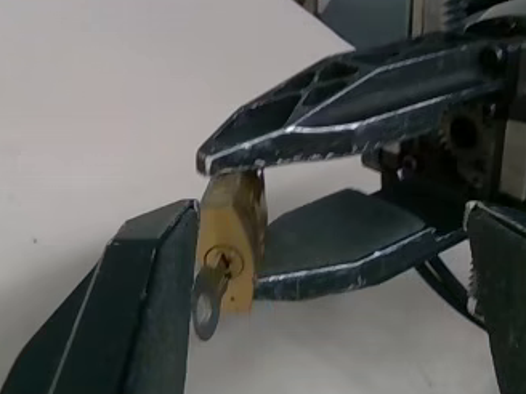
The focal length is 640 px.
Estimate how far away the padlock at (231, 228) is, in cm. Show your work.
Physical size ~ 2.6 cm
Endpoints: (224, 308), (237, 171)
Apparent size = sqrt((237 - 224)**2 + (308 - 171)**2) = 138 px
Distance from the camera = focal length * physical size / apparent size = 640 * 2.6 / 138 = 12.1 cm
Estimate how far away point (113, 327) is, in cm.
6.8
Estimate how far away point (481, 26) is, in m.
0.161
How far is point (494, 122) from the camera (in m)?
0.149
